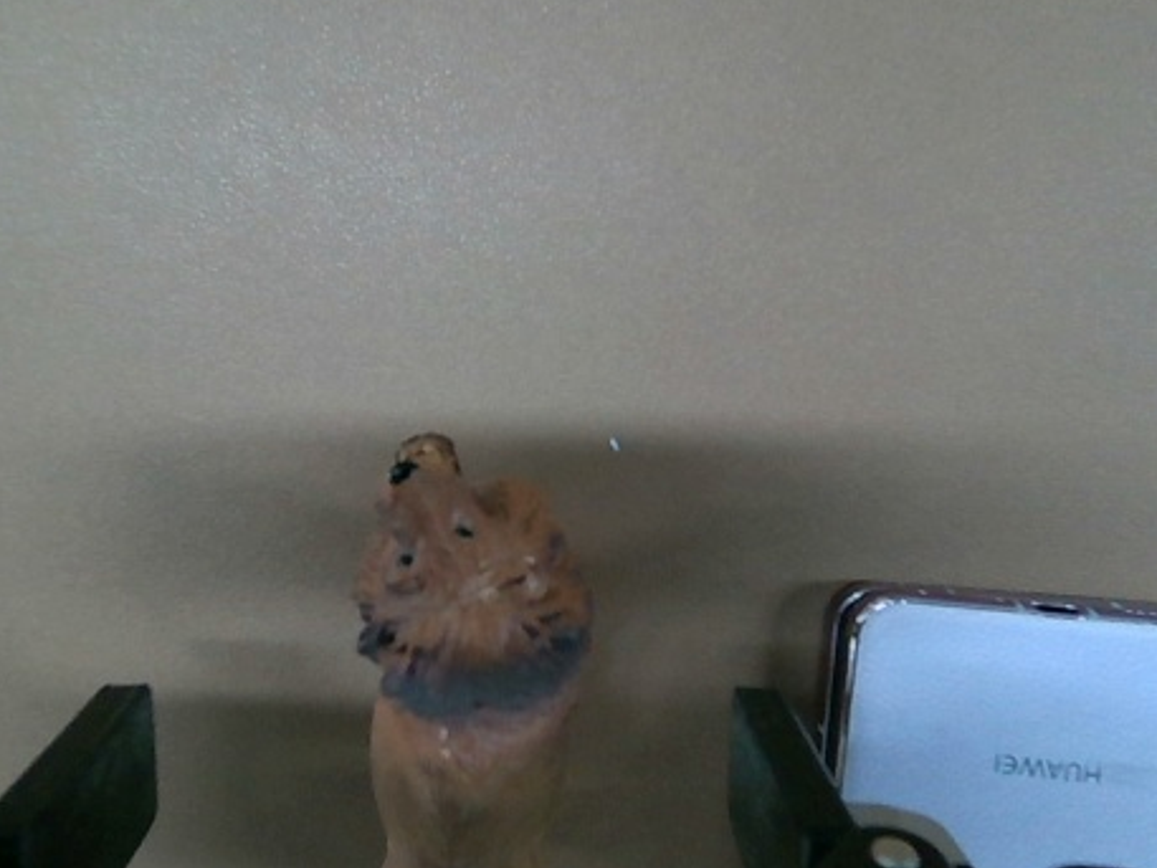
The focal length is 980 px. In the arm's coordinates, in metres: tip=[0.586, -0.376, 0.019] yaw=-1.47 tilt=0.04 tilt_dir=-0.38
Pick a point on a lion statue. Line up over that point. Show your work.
Lion statue: at (467, 697)
Going straight down, the gripper lands at: (445, 710)
Gap right in the picture ≈ 0.006 m
Gap up in the picture ≈ 0.017 m
Picture right, in the arm's axes = (cos(yaw), sin(yaw)) = (cos(-1.47), sin(-1.47)) = (0.101, -0.995)
Picture up, in the arm's axes = (-sin(yaw), cos(yaw)) = (0.995, 0.101)
Move = gap right × picture right + gap up × picture up = 0.006 × (0.101, -0.995) + 0.017 × (0.995, 0.101) = (0.018, -0.004) m
Goal = tip + move = (0.586, -0.376) + (0.018, -0.004) = (0.604, -0.380) m
Distance to move = √(0.018² + (-0.004)²) = 0.018 m
Lined up before moving (within 0.02 m)? 0.018 < 0.02, so yes
